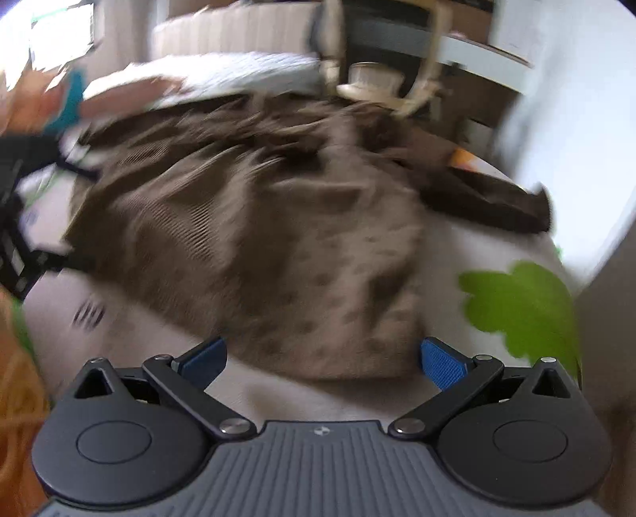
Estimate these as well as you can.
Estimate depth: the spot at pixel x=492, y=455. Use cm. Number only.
4.2
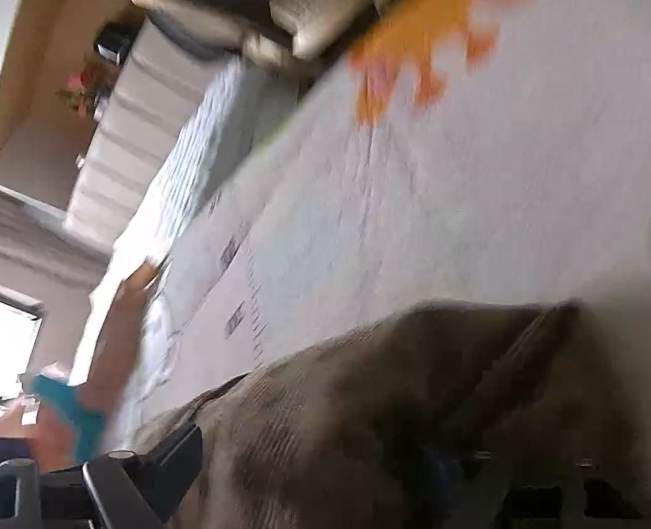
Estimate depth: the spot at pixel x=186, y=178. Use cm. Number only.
109.7
